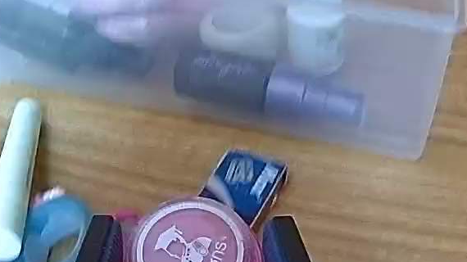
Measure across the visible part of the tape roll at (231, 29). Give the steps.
Physical size ≈ 3.2 cm
Edges: (200, 23), (280, 35)
Size in pixels = √((280 − 200)² + (35 − 23)²) = 81 px
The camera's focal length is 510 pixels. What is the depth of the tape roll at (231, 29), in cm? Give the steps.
Depth = focal length × physical size / size in pixels = 510 × 3.2 / 81 = 20.1 cm
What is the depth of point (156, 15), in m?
0.207
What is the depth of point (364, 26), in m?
0.167
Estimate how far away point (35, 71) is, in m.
0.276
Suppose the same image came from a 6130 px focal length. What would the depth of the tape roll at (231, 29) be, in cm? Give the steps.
Depth = focal length × physical size / size in pixels = 6130 × 3.2 / 81 = 242.2 cm
